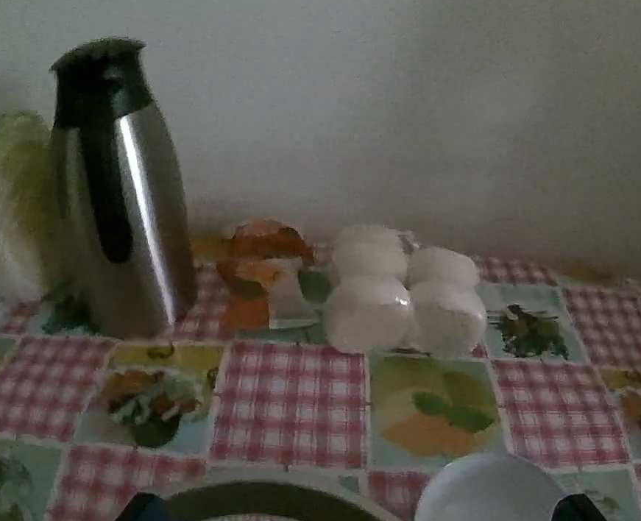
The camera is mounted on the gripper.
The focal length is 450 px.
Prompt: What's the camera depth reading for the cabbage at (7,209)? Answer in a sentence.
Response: It's about 36.5 cm away.

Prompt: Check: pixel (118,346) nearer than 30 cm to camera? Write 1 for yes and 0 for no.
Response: 0

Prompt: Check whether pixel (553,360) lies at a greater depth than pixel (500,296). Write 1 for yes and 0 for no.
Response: 0

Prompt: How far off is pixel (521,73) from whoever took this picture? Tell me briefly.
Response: Maybe 46.0 cm.

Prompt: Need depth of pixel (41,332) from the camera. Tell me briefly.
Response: 42.2 cm, roughly.

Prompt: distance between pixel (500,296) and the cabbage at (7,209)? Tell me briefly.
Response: About 53.4 cm apart.

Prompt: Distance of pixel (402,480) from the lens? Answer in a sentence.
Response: The depth is 30.4 cm.

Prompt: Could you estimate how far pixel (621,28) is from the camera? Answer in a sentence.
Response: The camera is 40.6 cm from pixel (621,28).

